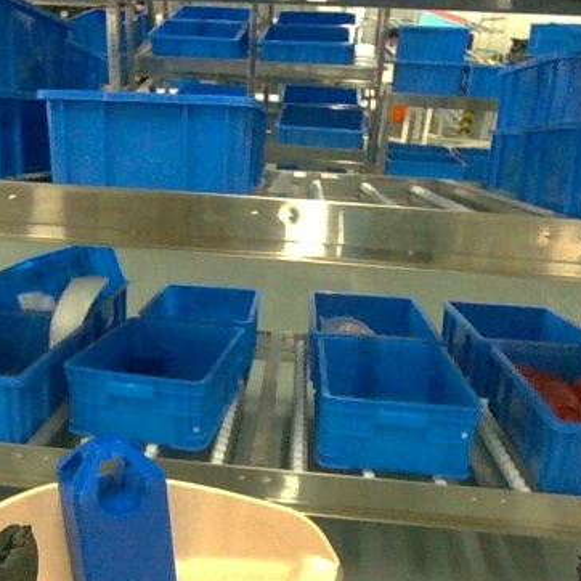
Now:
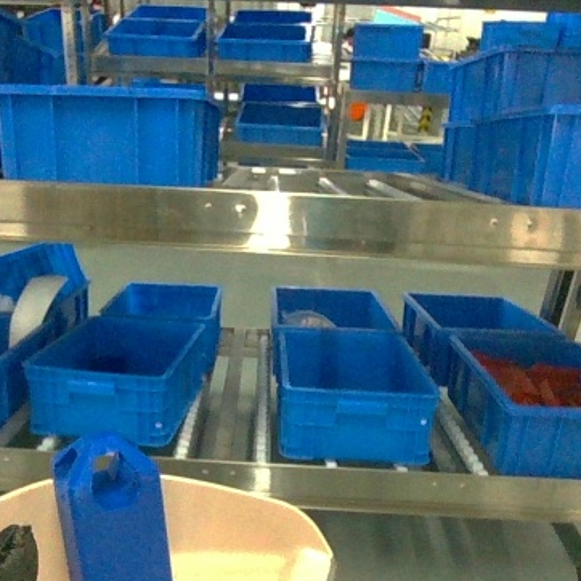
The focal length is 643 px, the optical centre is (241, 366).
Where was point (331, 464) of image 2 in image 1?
[368, 475]
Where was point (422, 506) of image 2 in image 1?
[461, 521]
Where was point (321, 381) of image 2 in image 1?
[360, 390]
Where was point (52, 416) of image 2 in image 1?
[90, 417]
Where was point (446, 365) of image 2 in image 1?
[488, 376]
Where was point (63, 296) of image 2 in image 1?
[103, 297]
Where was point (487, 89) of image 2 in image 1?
[538, 96]
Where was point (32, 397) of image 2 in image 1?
[73, 397]
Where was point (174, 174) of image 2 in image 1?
[220, 181]
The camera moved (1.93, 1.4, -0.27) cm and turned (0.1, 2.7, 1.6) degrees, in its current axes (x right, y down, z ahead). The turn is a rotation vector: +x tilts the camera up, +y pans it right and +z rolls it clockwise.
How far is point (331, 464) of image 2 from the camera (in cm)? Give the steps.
Match in image 1: (368, 475)
Lens distortion: small
Without the rotation = (368, 475) rotated by (-0.1, -2.7, -1.6) degrees = (340, 472)
Parallax in x = 340 - 331 = 9 px, too small to triangulate
Depth ≈ 133.2 cm
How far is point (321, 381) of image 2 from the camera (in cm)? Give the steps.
Match in image 1: (360, 390)
Lens distortion: small
Without the rotation = (360, 390) rotated by (-0.1, -2.7, -1.6) degrees = (330, 388)
Parallax in x = 330 - 321 = 9 px, too small to triangulate
Depth ≈ 173.6 cm
